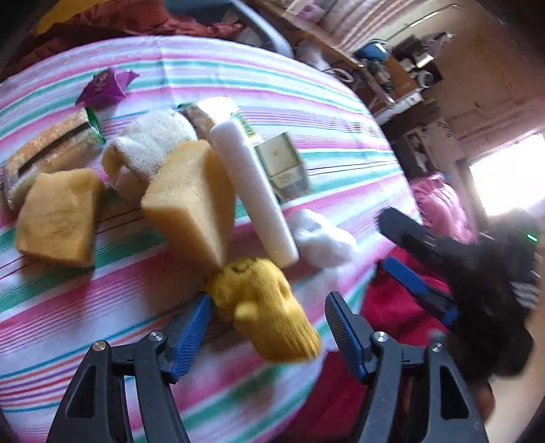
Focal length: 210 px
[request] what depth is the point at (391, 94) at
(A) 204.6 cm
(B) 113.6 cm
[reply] B
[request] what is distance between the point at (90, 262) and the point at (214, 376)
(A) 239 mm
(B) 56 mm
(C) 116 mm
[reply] C
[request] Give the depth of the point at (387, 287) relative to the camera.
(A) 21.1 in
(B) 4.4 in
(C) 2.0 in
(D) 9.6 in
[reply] D
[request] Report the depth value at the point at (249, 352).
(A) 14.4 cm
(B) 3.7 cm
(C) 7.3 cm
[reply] A
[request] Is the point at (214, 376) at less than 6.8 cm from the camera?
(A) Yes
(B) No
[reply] B
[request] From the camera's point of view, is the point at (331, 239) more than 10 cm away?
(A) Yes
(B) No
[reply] A
